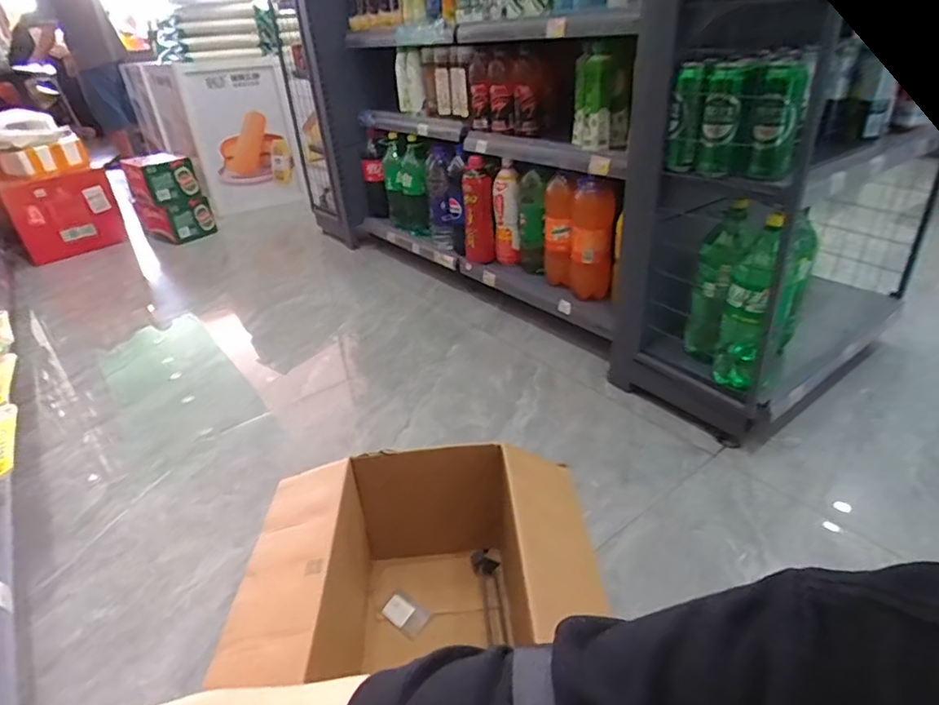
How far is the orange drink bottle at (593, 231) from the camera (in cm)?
142.1
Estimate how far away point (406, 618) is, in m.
0.80
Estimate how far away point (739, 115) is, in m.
0.86
